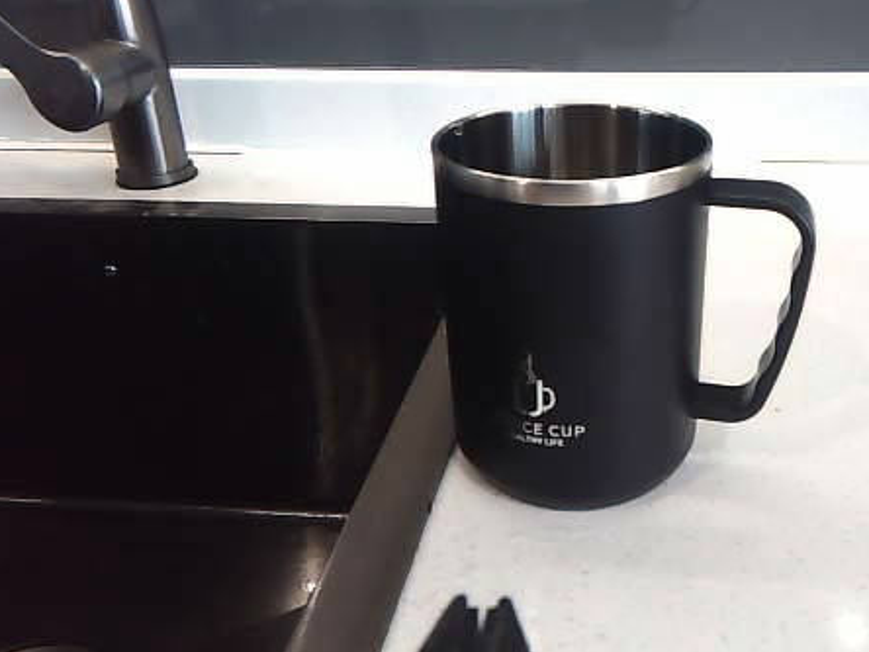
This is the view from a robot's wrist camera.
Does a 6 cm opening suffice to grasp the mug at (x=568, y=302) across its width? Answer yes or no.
No.

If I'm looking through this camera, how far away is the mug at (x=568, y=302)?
Depth: 24 cm.

